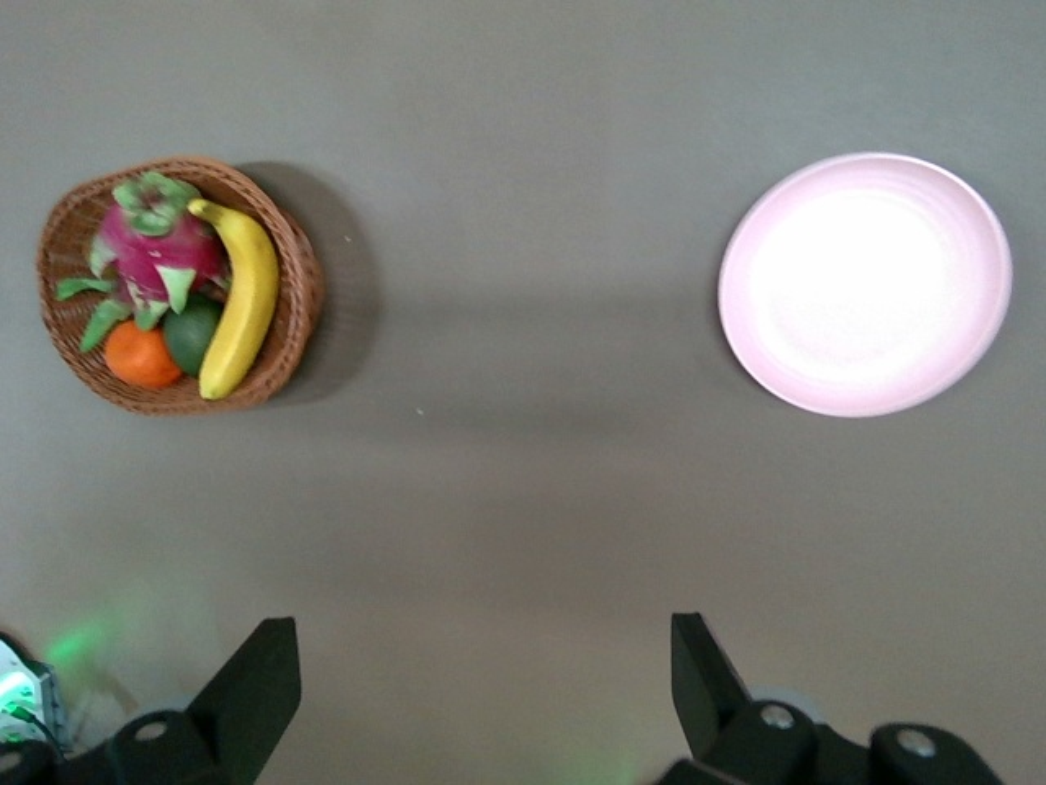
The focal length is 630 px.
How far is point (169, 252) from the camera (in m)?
0.562
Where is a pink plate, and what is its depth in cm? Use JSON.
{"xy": [865, 283], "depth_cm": 48.1}
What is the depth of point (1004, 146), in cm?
44.3
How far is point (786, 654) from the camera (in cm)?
58.6
